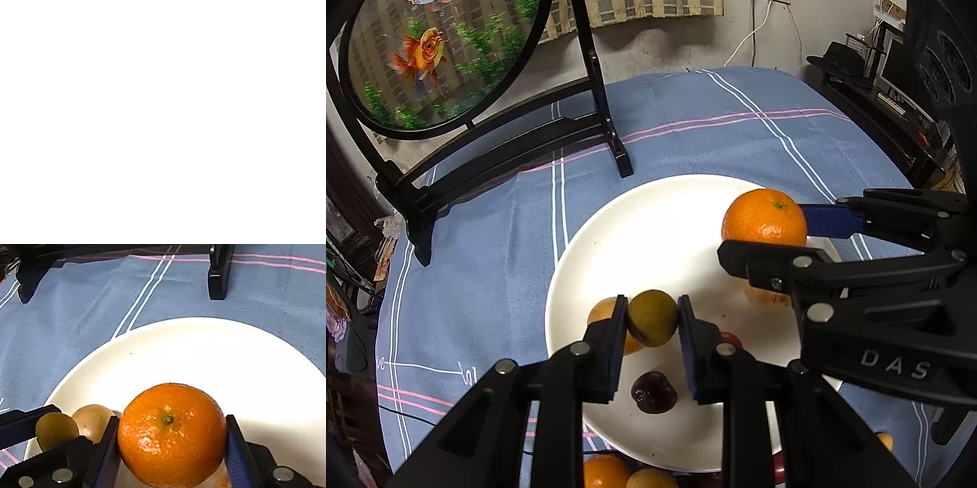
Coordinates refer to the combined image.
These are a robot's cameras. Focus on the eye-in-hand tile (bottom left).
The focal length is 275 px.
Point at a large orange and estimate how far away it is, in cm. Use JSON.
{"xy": [172, 435], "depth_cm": 9.3}
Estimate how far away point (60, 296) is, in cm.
38.3
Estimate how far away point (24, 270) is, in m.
0.413
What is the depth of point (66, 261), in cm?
45.3
